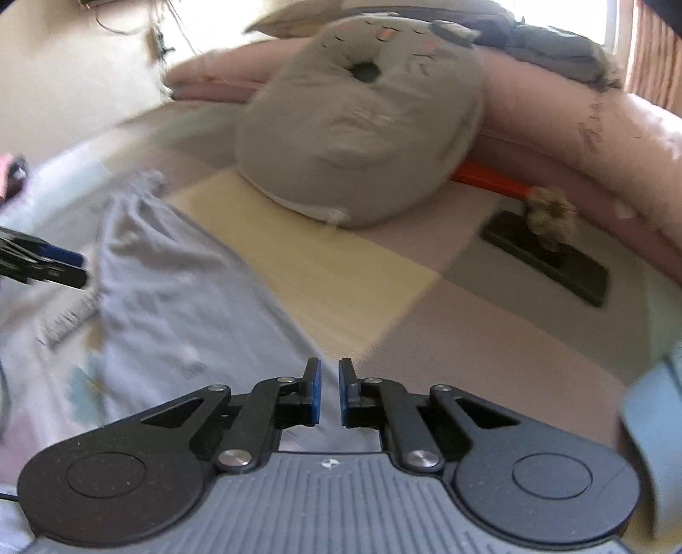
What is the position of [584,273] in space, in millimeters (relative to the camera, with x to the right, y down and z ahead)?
(265, -21, 255)

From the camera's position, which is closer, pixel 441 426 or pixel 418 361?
pixel 441 426

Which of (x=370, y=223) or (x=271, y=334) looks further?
(x=370, y=223)

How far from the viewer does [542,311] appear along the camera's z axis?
9.32 inches

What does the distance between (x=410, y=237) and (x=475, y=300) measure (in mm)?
96

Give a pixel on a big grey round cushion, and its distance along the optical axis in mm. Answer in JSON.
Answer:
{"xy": [362, 141], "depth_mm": 284}

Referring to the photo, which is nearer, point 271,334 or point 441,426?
point 441,426

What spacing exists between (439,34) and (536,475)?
0.438 metres

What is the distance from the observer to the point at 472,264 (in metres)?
0.280

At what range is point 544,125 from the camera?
0.288 meters

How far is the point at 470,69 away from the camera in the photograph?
265mm

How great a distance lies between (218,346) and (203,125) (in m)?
0.616

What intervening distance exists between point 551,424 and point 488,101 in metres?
0.371

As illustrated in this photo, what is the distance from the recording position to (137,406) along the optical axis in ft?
0.624

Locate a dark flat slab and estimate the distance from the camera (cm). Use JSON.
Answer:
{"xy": [550, 264], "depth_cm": 26.4}

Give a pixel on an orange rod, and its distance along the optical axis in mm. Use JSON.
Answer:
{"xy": [489, 179], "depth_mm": 377}

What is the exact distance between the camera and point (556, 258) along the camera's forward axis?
0.886 ft

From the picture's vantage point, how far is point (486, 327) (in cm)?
22.9

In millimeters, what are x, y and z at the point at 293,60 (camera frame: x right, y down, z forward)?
(-56, -350, 381)

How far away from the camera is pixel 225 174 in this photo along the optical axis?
416mm
